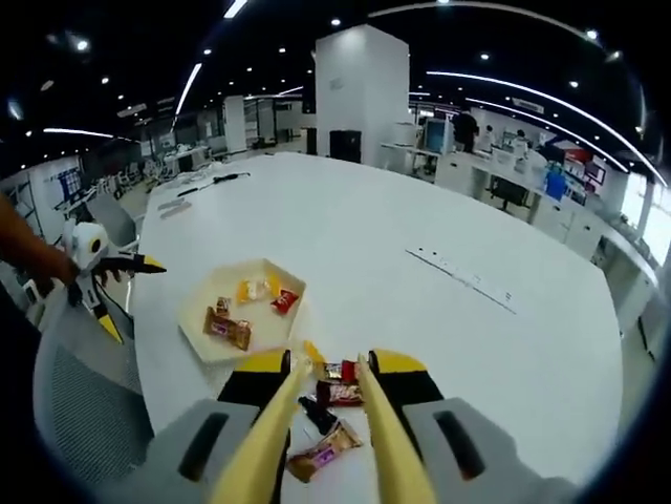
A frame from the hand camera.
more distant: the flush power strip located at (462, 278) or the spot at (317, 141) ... The spot at (317, 141).
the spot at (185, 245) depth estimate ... 20.3 inches.
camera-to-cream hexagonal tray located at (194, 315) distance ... 12.1 inches.
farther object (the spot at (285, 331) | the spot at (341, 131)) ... The spot at (341, 131).
